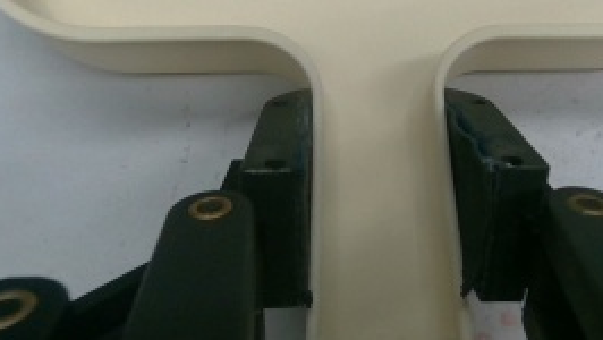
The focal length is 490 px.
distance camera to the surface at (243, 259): 61 millimetres
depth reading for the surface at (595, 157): 105 millimetres
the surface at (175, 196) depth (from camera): 111 millimetres
